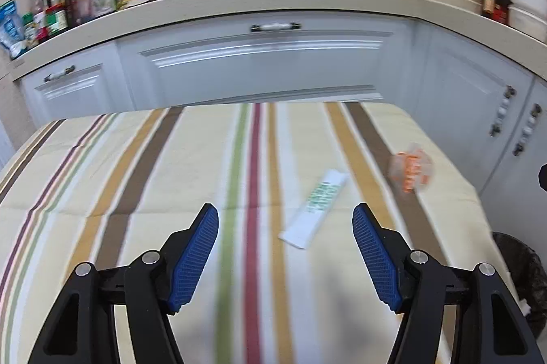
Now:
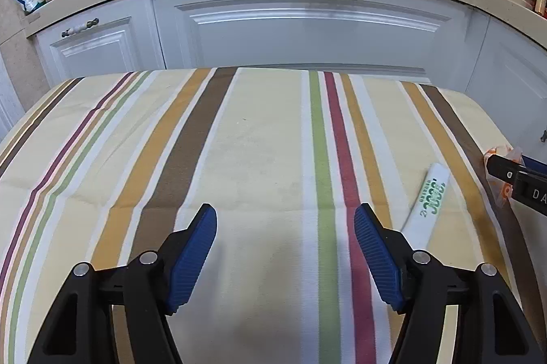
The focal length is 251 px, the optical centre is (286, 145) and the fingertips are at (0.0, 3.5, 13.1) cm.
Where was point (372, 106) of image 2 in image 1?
[288, 128]
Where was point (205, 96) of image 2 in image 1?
[158, 131]
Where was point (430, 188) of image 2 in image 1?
[319, 190]
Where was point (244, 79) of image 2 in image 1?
[188, 116]
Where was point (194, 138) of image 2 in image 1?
[147, 164]
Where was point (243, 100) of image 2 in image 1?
[185, 133]
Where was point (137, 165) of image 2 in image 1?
[107, 186]
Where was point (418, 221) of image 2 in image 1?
[305, 217]
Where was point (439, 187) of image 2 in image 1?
[330, 188]
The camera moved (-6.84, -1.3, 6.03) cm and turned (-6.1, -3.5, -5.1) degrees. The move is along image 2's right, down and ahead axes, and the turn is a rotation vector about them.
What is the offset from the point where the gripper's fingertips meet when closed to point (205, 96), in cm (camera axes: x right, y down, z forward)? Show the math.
In image 1: (158, 131)
Lens distortion: too large to triangulate
Depth by eye ≈ 27.5 cm
Right of the camera ≈ -9.4 cm
Down from the camera ≈ -5.7 cm
From the fingertips = (right, down, depth) - fingertips = (-9.4, -5.7, 27.5) - (0.0, 3.5, 13.1) = (-9.4, -9.2, 14.4) cm
Between the fingers? no
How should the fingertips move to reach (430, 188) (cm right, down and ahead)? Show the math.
In image 1: (319, 190)
Lens distortion: too large to triangulate
Depth by eye ≈ 16.9 cm
Right of the camera ≈ 11.1 cm
Down from the camera ≈ 3.3 cm
From the fingertips = (right, down, depth) - fingertips = (11.1, 3.3, 16.9) - (0.0, 3.5, 13.1) = (11.1, -0.2, 3.8) cm
Between the fingers? no
